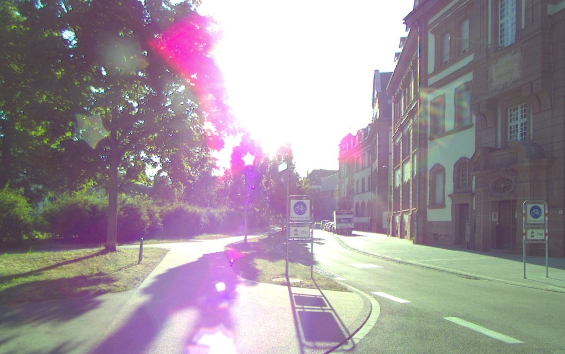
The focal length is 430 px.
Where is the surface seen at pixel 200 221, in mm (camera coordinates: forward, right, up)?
(35321, -6837, -3569)

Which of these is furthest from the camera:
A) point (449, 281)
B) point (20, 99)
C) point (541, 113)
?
point (541, 113)

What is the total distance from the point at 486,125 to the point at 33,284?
901 inches

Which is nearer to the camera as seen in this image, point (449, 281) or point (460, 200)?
point (449, 281)

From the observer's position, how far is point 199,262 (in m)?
12.6

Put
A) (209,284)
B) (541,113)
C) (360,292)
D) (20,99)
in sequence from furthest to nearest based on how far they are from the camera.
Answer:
1. (541,113)
2. (20,99)
3. (360,292)
4. (209,284)

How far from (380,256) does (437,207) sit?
11991mm

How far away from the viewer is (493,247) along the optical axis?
2171cm

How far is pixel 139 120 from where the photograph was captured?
56.9ft

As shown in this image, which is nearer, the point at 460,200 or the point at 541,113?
the point at 541,113

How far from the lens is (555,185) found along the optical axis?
64.7 ft

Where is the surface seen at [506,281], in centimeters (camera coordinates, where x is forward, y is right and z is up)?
(1146, 574, -261)

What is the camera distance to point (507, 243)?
2197 centimetres

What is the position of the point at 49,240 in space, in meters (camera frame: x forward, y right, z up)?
(18.85, -10.75, -2.78)

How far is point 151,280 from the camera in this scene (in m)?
8.73

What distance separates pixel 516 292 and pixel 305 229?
5184 millimetres

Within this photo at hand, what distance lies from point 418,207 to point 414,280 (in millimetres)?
19588

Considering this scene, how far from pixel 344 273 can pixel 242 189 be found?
13875mm

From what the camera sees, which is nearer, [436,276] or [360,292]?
[360,292]

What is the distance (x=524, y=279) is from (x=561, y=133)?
10.3 m

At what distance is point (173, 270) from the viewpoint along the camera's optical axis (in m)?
10.4

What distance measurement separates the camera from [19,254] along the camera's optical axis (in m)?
12.5

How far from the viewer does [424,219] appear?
29.5m
